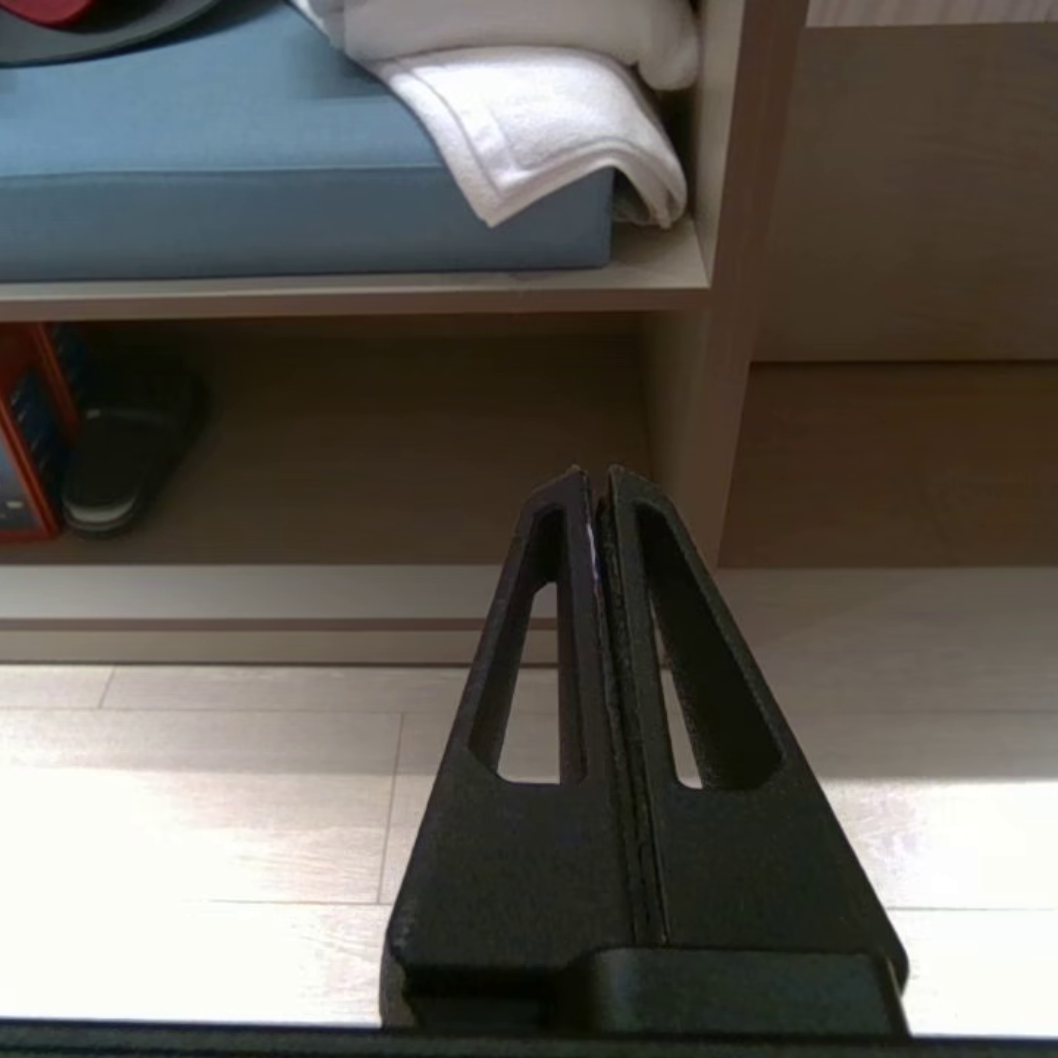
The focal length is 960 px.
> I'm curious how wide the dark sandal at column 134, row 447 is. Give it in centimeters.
10.9 cm.
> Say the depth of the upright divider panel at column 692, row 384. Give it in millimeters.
750 mm.
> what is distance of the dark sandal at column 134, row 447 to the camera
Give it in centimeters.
103.3 cm.
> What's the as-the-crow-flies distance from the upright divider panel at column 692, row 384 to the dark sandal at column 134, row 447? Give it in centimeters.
61.6 cm.
